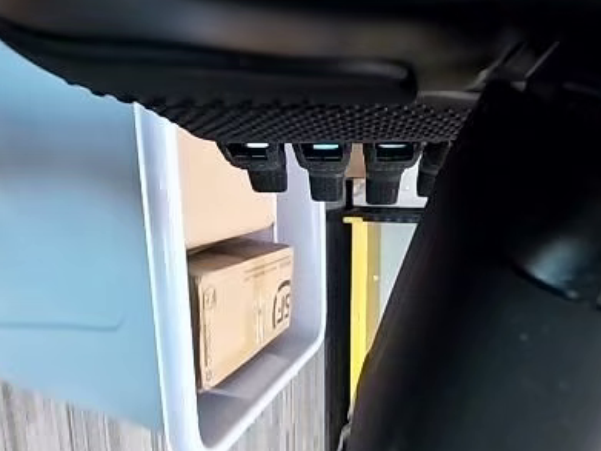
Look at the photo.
Question: distance from the surface at (86, 344) to the surface at (156, 179)? (in centimetres) Return JSON.
Answer: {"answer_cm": 17.6}

Question: How distant is the surface at (195, 310) from the surface at (237, 96)? (in centimetres) Return JSON.
Answer: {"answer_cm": 46.9}

Question: Who's farther from the camera here, the surface at (277, 290) or the surface at (152, 297)? Return JSON.
Answer: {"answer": "surface at (277, 290)"}

Question: Say the depth of the surface at (449, 382). (in centimetres) Return JSON.
Answer: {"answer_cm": 6.0}

Question: Could you estimate how much farther the surface at (195, 310) is from the camera than the surface at (156, 179)? (in centimetres) Return JSON.
Answer: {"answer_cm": 13.4}

